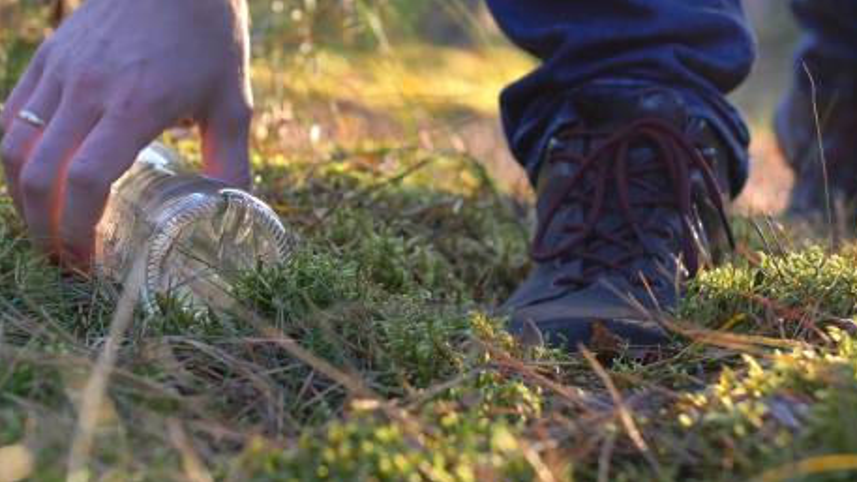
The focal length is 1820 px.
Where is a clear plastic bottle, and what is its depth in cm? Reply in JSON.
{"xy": [184, 233], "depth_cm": 91.9}
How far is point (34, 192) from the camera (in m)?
0.934
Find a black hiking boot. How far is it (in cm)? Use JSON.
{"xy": [621, 220], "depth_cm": 101.6}
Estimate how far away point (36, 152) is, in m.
0.931
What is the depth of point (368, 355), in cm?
86.4
